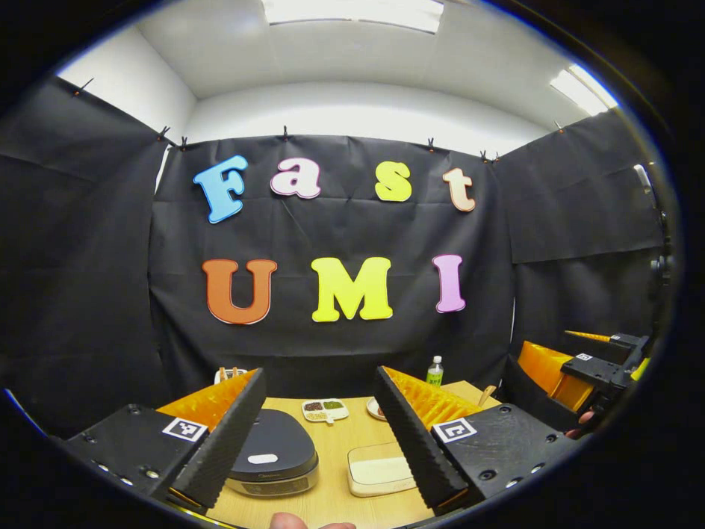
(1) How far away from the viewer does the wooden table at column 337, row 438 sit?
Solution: 0.494 m from the camera.
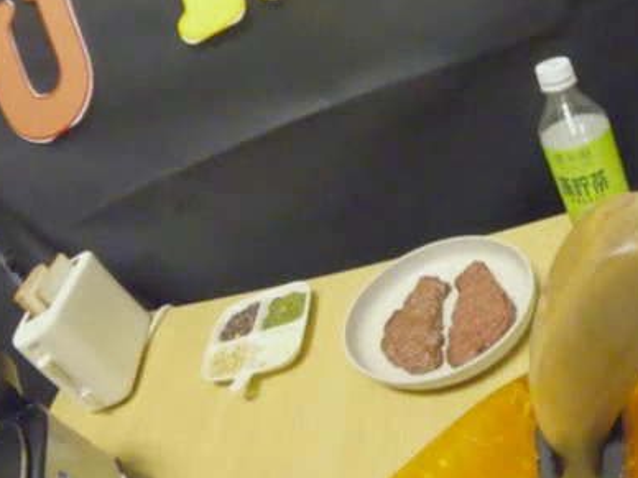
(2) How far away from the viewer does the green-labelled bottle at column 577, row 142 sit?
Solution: 0.361 m from the camera.
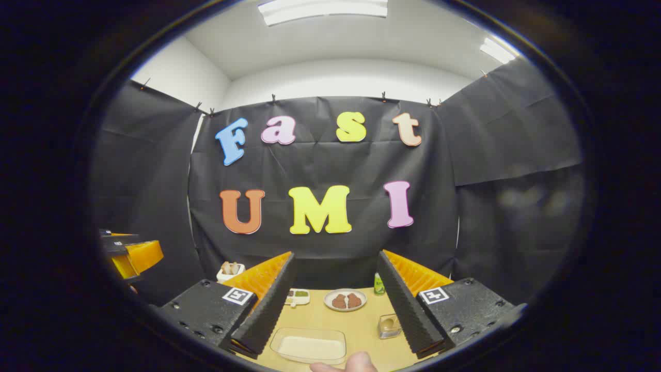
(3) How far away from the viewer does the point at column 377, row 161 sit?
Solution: 0.988 m from the camera.
